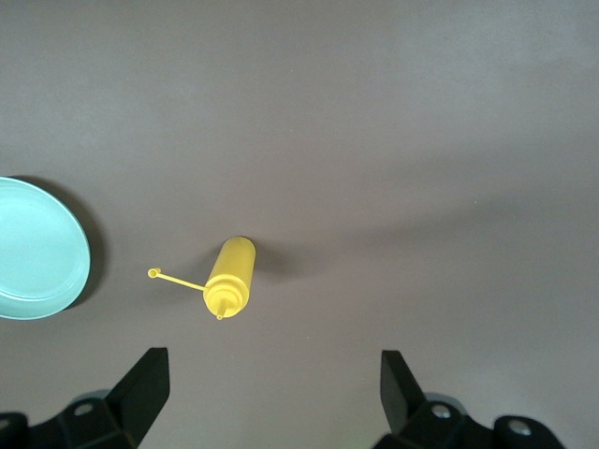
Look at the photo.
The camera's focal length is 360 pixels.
Would the spot at pixel (480, 247) be farther from the viewpoint than the spot at pixel (86, 63)? Return a boolean.
=> True
How far away from the viewer does the spot at pixel (280, 255) sit?
=> That's 51.5 centimeters.
Please compute the straight-line distance between the spot at pixel (86, 63) and the spot at pixel (280, 255).
=> Straight line: 34.4 centimeters.
Are the camera and the spot at pixel (103, 354) separated by more than 80 centimeters? Return a boolean.
=> False
please estimate depth for the spot at pixel (357, 314)
=> Its depth is about 54.6 centimeters.
What's the camera's distance to the spot at pixel (132, 30)?
=> About 43.1 centimeters.
Does the spot at pixel (147, 255) fall at a range of less than 110 centimeters from the camera? Return a boolean.
=> True
